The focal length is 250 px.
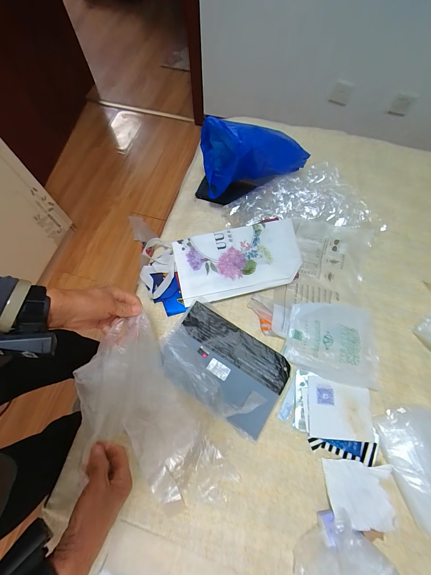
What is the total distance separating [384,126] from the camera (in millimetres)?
1353

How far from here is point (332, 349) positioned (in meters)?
0.556

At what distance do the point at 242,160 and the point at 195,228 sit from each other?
0.695 ft

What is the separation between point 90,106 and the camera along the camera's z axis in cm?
159.6

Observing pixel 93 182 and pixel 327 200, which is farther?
pixel 93 182

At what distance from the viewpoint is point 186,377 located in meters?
0.558

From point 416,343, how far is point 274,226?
0.436 meters

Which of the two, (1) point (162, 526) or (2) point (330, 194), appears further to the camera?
(2) point (330, 194)

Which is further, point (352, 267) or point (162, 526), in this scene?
point (352, 267)

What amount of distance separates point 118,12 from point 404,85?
168.1 cm

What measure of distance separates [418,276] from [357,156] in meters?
0.393

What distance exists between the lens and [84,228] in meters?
1.329

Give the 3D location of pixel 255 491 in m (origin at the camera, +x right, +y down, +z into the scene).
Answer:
(0.081, 0.414, 0.503)

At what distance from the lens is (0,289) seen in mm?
327

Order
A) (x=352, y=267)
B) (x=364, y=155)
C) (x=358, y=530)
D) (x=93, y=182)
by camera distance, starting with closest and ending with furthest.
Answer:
(x=358, y=530) → (x=352, y=267) → (x=364, y=155) → (x=93, y=182)

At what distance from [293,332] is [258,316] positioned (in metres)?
0.090

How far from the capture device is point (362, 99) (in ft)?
3.793

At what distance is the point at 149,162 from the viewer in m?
1.452

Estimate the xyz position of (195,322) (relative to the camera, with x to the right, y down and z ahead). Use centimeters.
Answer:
(-4.7, 8.4, 59.4)

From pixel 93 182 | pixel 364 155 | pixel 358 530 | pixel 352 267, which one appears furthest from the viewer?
pixel 93 182

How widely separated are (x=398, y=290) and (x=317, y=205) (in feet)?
0.988

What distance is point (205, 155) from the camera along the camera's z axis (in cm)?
66.0

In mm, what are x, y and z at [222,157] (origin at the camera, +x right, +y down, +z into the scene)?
(18, -348, 663)
